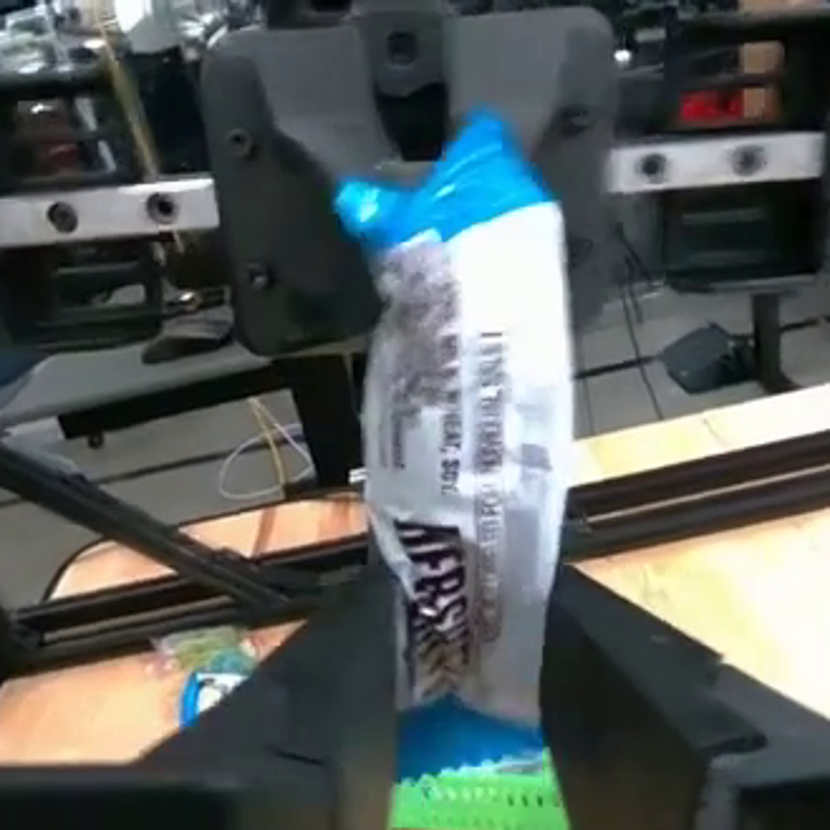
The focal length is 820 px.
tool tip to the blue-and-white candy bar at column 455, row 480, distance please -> 19 millimeters
